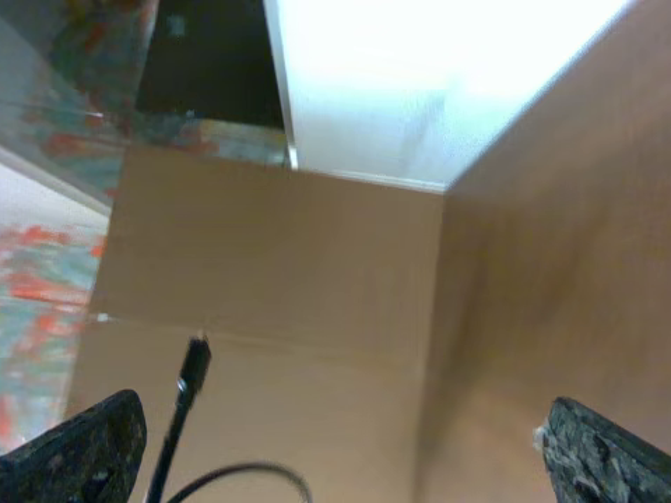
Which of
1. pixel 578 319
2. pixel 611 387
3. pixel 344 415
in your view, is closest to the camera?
pixel 611 387

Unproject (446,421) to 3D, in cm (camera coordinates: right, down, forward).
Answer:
(19.8, 30.3, 80.0)

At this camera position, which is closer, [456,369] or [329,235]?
[456,369]

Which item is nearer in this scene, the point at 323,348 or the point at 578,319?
the point at 578,319

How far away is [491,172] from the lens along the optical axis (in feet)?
2.450

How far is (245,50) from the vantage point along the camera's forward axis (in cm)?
117.1

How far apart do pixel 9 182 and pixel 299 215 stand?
153.9cm

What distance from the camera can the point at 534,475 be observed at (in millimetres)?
481

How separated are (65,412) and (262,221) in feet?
1.951

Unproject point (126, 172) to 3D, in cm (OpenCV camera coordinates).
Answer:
(-49.7, -18.8, 109.2)

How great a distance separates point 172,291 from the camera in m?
1.035

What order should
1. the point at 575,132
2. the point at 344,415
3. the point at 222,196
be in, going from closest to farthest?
the point at 575,132, the point at 344,415, the point at 222,196

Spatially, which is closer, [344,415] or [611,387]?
[611,387]

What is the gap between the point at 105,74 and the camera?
6.074 feet

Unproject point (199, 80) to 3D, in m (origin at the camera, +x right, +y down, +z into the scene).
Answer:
(-0.346, -0.436, 1.162)

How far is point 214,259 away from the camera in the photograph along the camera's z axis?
3.429ft

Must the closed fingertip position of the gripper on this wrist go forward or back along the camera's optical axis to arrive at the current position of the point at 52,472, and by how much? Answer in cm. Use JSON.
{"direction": "back", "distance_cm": 2.8}

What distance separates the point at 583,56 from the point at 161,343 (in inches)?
37.19

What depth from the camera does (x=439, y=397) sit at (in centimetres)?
85.8

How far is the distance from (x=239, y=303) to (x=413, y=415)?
464 millimetres

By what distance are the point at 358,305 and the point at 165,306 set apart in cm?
43.4

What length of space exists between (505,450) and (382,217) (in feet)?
2.033

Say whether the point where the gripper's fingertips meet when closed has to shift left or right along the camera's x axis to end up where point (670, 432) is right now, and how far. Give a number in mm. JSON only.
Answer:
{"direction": "right", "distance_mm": 233}

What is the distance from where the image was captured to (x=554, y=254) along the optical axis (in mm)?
505

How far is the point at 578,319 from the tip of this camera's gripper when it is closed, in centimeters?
42.1

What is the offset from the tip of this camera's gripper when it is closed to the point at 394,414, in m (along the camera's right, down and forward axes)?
(0.131, 0.330, 0.916)

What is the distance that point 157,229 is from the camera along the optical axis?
3.478ft
